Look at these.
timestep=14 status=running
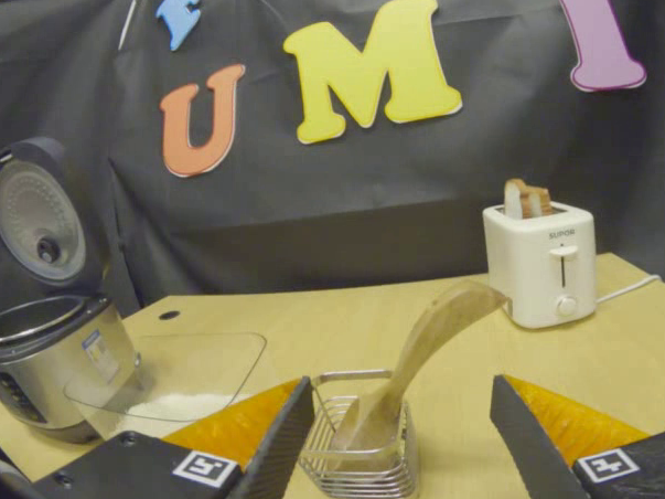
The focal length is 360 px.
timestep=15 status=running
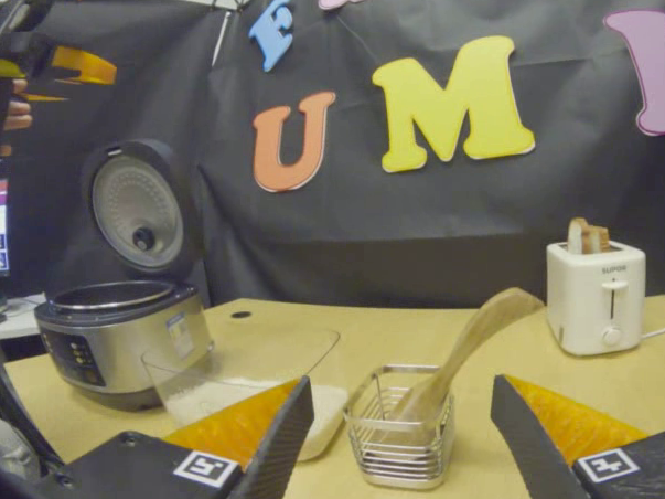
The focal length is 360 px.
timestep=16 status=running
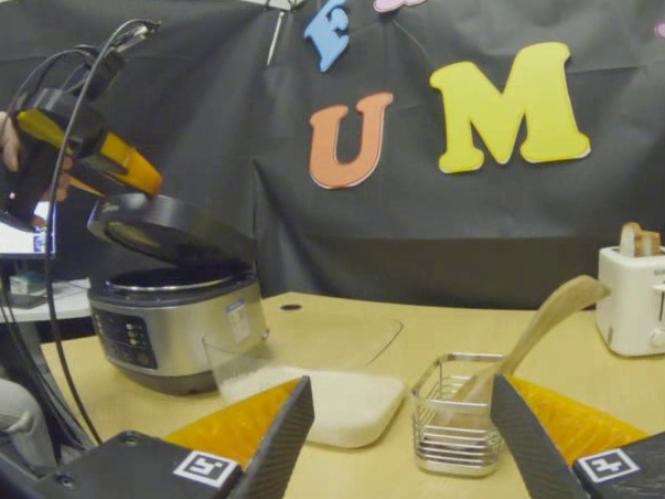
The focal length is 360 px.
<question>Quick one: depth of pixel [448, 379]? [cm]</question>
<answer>~30.6 cm</answer>
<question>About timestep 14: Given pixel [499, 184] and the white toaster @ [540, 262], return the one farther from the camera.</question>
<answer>pixel [499, 184]</answer>
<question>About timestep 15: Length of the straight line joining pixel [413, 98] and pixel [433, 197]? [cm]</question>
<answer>~26.8 cm</answer>
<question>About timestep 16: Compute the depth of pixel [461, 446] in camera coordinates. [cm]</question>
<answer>~23.4 cm</answer>
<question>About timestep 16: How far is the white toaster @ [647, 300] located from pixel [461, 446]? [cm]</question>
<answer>~35.3 cm</answer>
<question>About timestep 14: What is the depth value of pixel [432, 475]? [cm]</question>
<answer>~23.0 cm</answer>
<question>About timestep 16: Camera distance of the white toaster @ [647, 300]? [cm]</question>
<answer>~34.4 cm</answer>
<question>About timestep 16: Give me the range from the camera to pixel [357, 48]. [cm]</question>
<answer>~103.0 cm</answer>
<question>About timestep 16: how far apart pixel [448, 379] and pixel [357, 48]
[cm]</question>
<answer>~114.9 cm</answer>
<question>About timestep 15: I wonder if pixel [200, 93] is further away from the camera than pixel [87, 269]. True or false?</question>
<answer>true</answer>
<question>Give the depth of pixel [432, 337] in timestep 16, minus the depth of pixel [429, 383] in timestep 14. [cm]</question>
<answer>27.2 cm</answer>
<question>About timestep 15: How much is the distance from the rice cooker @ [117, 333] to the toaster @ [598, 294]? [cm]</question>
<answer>~61.2 cm</answer>
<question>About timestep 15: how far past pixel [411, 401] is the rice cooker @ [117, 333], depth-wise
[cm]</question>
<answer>~11.3 cm</answer>
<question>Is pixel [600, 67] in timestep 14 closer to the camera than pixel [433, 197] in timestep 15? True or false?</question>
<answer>true</answer>
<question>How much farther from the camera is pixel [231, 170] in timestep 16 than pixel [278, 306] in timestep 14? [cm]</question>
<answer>61.0 cm</answer>
